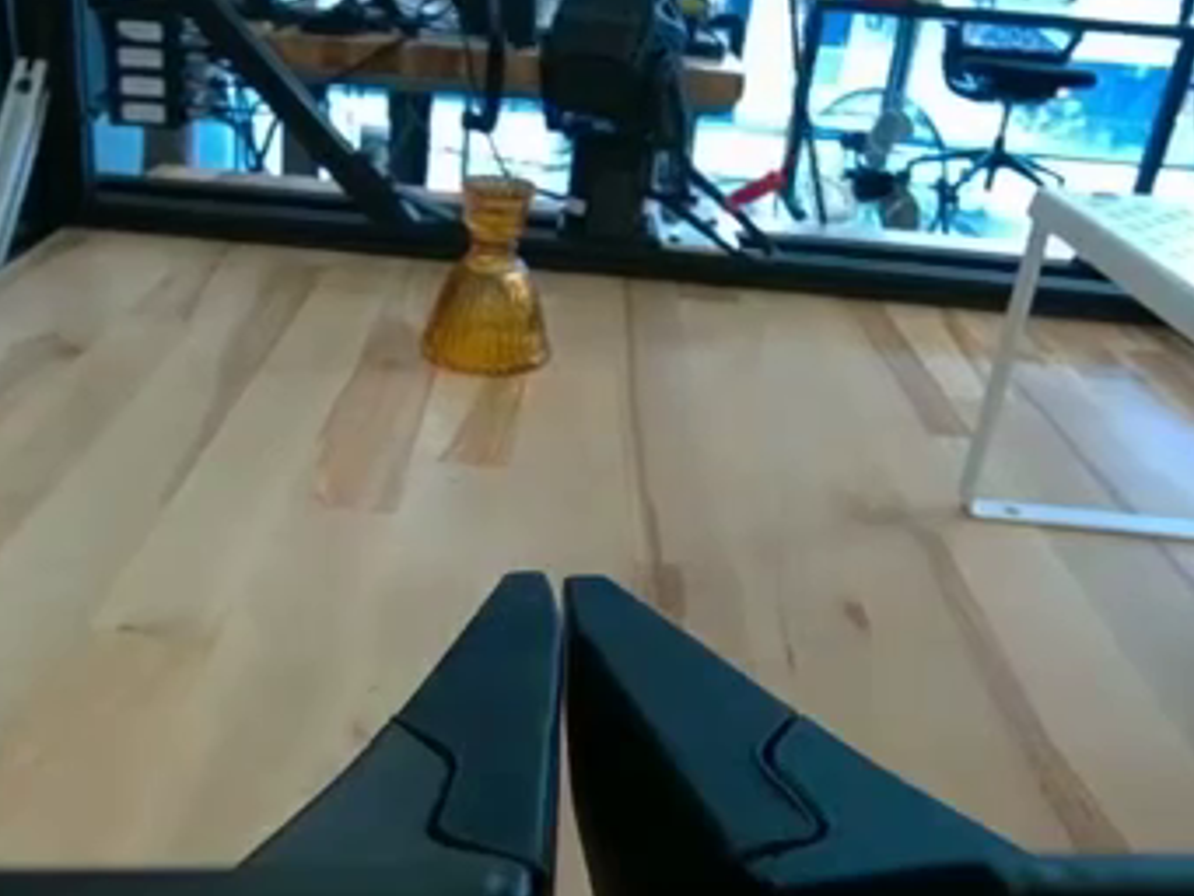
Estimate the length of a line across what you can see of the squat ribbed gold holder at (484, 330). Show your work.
Real size ≈ 9.7 cm
Edge pixels: (486, 180), (486, 372)
Size in the image = 372 − 180 = 192 px
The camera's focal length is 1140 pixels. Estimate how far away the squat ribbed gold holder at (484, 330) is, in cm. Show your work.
Distance from the camera = focal length × real size ÷ size in the image = 1140 × 9.7 ÷ 192 = 57.6 cm
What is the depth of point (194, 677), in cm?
35.2
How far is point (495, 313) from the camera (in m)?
0.58
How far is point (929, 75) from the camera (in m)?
3.12
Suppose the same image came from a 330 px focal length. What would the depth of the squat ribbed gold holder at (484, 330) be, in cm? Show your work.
Distance from the camera = focal length × real size ÷ size in the image = 330 × 9.7 ÷ 192 = 16.7 cm
